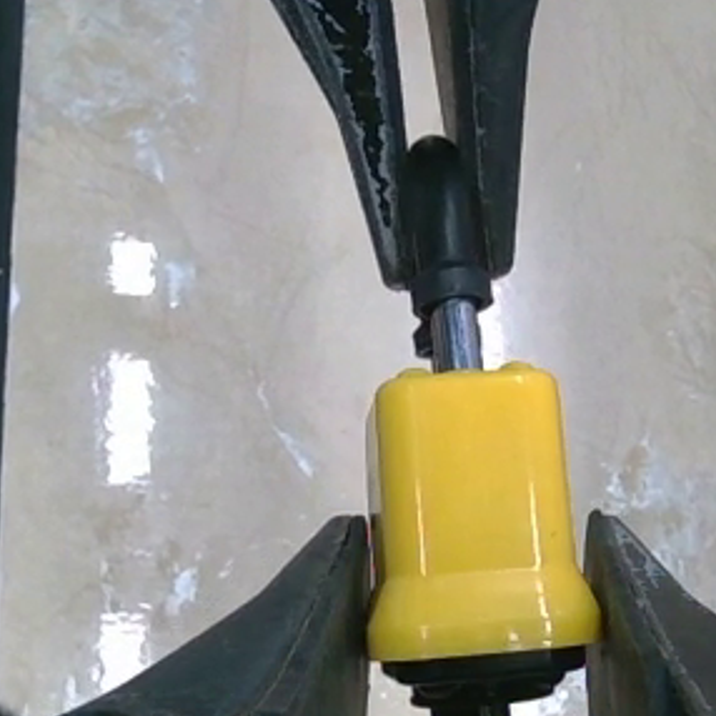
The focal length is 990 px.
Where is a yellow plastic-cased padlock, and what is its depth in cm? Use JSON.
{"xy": [474, 539], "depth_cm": 11.6}
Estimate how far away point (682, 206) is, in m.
0.46
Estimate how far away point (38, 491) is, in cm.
39.5
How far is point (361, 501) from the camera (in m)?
0.41
